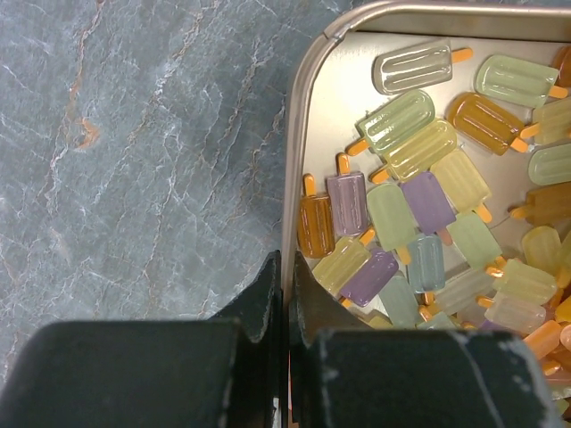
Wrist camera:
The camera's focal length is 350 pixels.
Query: What is the true 3D distance from the surface at (214, 262) to the surface at (75, 127)?
1) 7.5 inches 2) 4.3 inches
Result: 2
Query: Find out if the surface at (75, 127) is farther than 3.2 inches from the camera
1) No 2) Yes
Result: 2
Query: Which is further into the scene, the surface at (260, 298) or the surface at (144, 260)?
1) the surface at (260, 298) 2) the surface at (144, 260)
Result: 2
Query: How far away does the surface at (384, 13) sit from the point where this was shot?
1) 4.4 inches 2) 9.2 inches 3) 19.3 inches 4) 40.5 inches
Result: 1
Query: Guess how far the surface at (358, 231) is from the lens.
1) 9.6 inches 2) 5.7 inches 3) 16.1 inches
Result: 2
Query: Depth estimate for the surface at (214, 262), please.
1) 16.7 inches 2) 34.2 inches 3) 8.2 inches
Result: 3
Query: I'd like the distance from the camera to the surface at (481, 92).
1) 3.4 inches 2) 5.1 inches
Result: 2
Query: distance the surface at (358, 231) and the surface at (260, 298)
1) 2.5 inches 2) 4.8 inches
Result: 1
